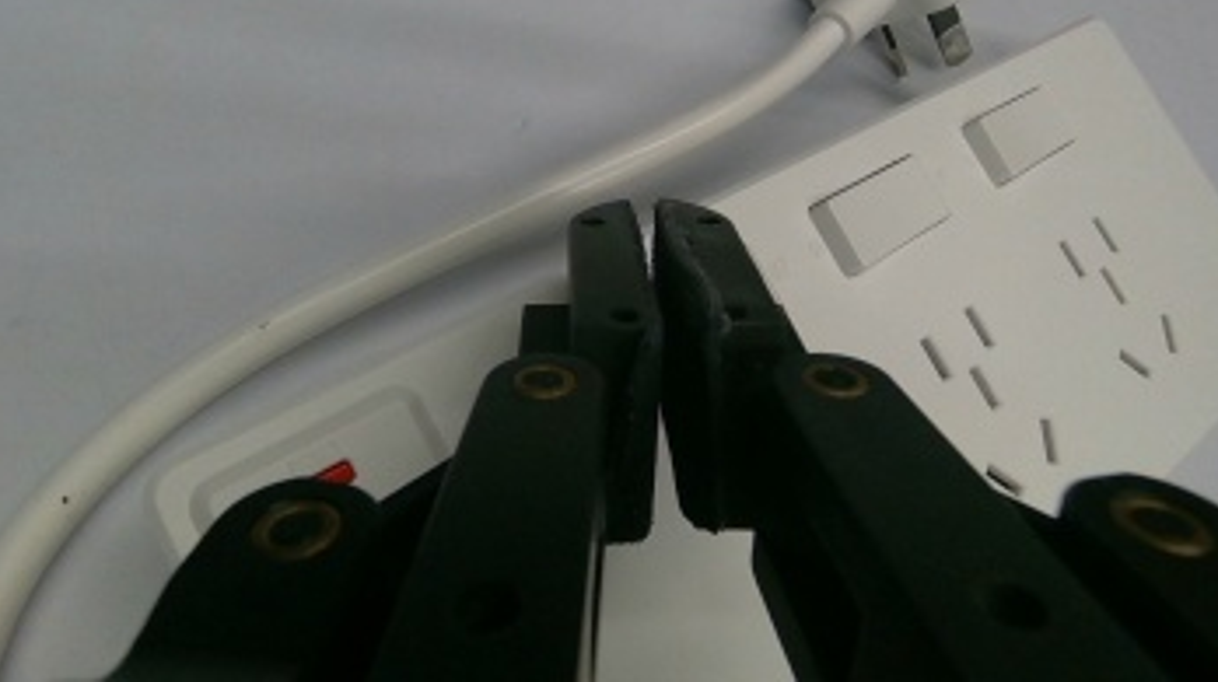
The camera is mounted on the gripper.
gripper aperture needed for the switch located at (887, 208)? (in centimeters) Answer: 1.3
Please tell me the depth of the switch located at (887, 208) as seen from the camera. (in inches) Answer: 5.3
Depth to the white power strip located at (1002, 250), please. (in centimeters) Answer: 14.2
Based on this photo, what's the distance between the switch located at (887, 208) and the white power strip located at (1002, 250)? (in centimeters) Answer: 2.7
